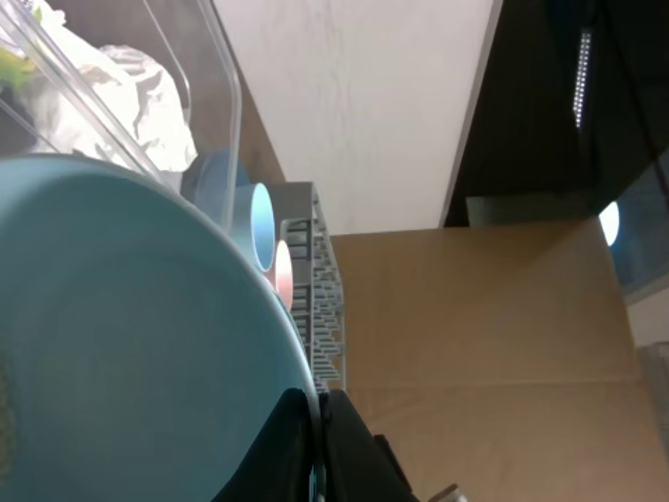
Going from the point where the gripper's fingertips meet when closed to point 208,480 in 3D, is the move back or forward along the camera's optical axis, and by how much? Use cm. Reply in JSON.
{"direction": "forward", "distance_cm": 3.4}

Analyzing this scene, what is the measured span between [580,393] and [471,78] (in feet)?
2.542

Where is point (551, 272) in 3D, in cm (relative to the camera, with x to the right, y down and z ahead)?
(55.6, 5.6, 119.6)

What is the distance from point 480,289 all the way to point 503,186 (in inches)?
10.57

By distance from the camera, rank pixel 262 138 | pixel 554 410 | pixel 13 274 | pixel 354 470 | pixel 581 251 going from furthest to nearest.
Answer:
1. pixel 581 251
2. pixel 554 410
3. pixel 262 138
4. pixel 13 274
5. pixel 354 470

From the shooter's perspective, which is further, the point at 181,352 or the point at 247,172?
the point at 247,172

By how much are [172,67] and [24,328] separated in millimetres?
209

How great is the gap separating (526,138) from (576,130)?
103mm

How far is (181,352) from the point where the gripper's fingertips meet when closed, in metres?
0.052

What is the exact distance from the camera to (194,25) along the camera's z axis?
260 mm

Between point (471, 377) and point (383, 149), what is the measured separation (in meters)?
0.593

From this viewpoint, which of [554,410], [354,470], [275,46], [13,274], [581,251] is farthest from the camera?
[581,251]

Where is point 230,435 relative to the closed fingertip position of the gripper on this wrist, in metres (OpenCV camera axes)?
(-0.023, 0.019, 0.032)

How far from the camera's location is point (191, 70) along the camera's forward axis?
0.287m

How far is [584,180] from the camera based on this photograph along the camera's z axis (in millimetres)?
1136

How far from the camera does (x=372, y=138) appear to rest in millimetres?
866

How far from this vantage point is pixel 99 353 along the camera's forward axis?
132 mm

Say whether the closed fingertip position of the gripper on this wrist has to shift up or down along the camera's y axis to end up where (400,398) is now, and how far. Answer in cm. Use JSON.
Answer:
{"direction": "down", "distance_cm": 32.0}

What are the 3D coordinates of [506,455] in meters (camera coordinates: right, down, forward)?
(0.386, 0.461, 1.037)

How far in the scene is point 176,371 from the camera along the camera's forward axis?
0.131 meters

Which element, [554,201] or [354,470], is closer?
[354,470]

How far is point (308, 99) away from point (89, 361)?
26.41 inches

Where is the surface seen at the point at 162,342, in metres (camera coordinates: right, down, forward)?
(-0.051, 0.027, 0.130)

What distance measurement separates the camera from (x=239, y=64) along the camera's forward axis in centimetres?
65.7

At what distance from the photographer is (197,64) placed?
0.931 ft

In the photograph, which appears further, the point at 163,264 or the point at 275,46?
the point at 275,46

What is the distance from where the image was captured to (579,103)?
0.873 metres
